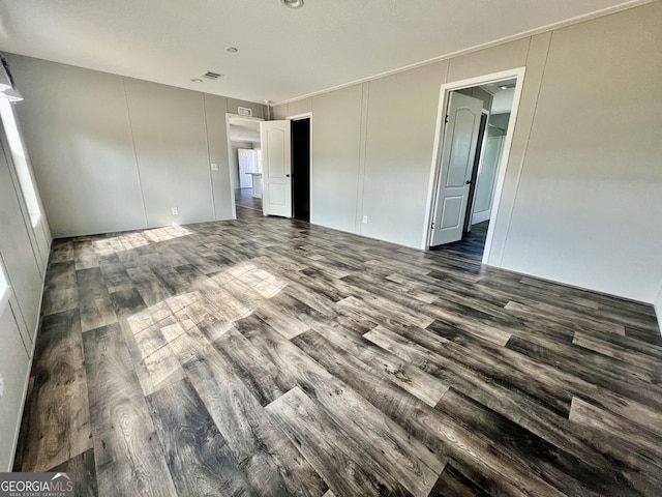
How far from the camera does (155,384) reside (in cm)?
146

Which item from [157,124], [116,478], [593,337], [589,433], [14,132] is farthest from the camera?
[157,124]

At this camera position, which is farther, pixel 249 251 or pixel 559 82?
pixel 249 251

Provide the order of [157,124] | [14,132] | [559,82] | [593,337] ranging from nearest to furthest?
[593,337], [559,82], [14,132], [157,124]

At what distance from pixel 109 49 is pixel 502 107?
22.5 feet

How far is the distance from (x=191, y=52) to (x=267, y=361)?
12.6ft

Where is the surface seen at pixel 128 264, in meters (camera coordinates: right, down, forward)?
(-2.46, 0.19, 3.15)

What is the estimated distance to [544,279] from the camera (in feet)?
9.89

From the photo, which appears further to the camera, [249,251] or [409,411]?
[249,251]

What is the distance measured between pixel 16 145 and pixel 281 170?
400cm

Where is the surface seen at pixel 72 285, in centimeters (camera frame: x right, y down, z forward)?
(-259, 37, 260)

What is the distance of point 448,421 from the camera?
1288mm

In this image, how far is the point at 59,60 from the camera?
3629 mm

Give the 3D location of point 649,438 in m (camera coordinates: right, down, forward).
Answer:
(1.53, 0.91, 1.24)

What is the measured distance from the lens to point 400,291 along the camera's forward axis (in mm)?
2660

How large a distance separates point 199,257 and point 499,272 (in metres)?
3.87

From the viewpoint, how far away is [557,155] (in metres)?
2.76

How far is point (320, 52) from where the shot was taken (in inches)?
126

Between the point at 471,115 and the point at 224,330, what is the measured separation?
4371 mm

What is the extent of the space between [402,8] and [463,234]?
12.7ft

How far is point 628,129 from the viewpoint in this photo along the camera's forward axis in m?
2.38

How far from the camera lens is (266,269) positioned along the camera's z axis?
3121 mm
